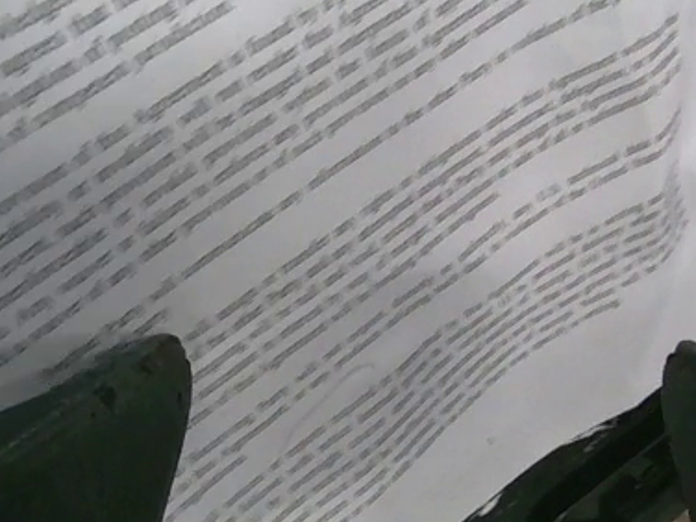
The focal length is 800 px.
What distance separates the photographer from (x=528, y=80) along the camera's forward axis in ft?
0.56

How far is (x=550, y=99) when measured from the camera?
0.17 m

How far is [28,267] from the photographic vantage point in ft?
0.44

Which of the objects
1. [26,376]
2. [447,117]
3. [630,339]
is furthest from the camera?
[630,339]

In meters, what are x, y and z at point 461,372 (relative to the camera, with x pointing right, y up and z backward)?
(0.030, -0.029, -0.207)

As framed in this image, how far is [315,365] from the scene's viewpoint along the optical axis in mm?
177

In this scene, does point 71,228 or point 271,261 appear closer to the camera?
point 71,228

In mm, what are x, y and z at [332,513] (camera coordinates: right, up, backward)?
(-3, -62, -197)

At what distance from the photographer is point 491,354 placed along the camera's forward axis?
21.1cm

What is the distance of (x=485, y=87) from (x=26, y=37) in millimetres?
89

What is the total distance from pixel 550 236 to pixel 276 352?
7.5 centimetres

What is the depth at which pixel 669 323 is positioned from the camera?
0.769ft

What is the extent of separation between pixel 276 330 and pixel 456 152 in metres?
0.05

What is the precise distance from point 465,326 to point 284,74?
0.283 feet

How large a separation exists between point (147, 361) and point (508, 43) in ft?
0.31

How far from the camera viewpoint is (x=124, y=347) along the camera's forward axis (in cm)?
15.1

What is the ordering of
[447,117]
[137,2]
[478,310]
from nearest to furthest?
[137,2] < [447,117] < [478,310]

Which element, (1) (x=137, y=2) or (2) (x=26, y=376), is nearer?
(1) (x=137, y=2)

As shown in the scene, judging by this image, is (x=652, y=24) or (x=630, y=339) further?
(x=630, y=339)

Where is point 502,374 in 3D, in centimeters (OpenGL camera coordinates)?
(4.3, -3.1, -21.8)

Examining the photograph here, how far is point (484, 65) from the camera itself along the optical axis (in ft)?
0.53

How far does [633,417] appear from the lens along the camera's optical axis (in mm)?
271

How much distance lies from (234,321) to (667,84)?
11.4 cm
